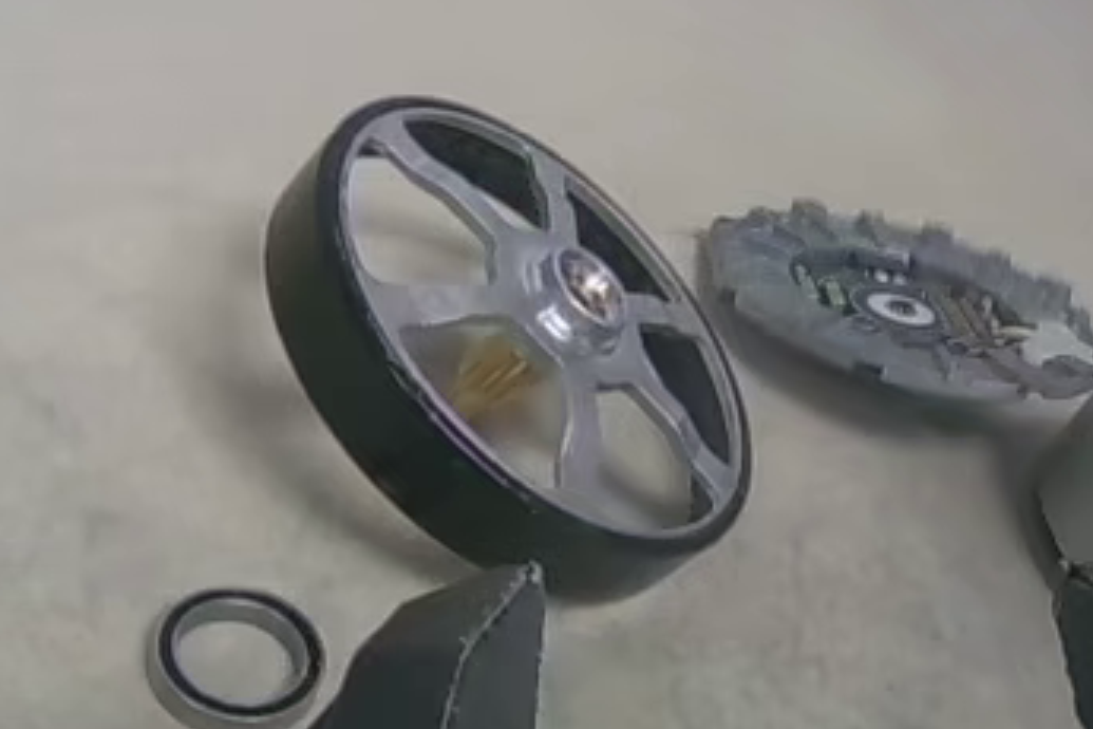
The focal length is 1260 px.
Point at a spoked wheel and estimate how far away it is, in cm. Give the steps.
Position in the image: (568, 315)
Edges: (319, 152), (690, 552)
Size in the image = sqrt((690 - 319)**2 + (552 - 152)**2) = 546 px
Real size ~ 7.6 cm
Distance from the camera = focal length * real size / size in the image = 1260 * 7.6 / 546 = 17.5 cm
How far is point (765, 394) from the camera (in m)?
0.253
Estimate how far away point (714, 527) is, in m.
0.187
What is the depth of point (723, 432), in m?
0.209
